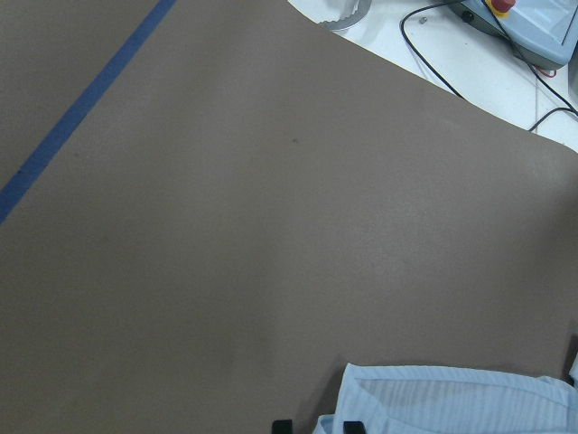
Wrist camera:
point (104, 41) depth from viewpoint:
26.5 centimeters
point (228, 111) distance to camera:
27.1 centimeters
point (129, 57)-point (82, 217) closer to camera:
point (82, 217)
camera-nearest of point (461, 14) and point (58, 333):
point (58, 333)
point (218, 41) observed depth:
29.4 centimeters
